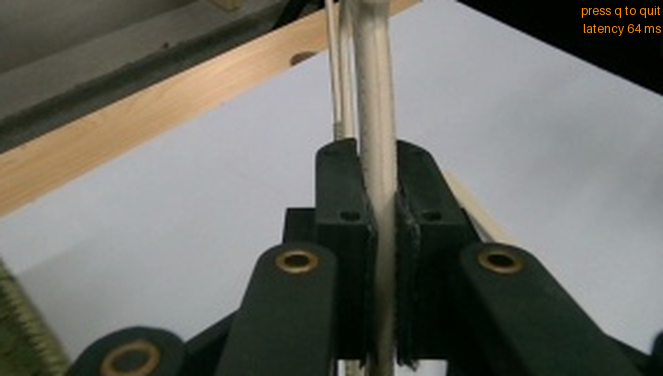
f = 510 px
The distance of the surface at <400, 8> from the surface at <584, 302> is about 0.473 metres.
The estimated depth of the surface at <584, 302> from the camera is 0.398 metres.
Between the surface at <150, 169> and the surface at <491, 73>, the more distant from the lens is the surface at <491, 73>.
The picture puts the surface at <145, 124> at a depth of 0.514 metres.
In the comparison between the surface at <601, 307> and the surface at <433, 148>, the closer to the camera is the surface at <601, 307>.
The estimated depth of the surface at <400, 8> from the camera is 0.709 metres.
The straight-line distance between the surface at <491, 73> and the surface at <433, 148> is 0.160 metres.
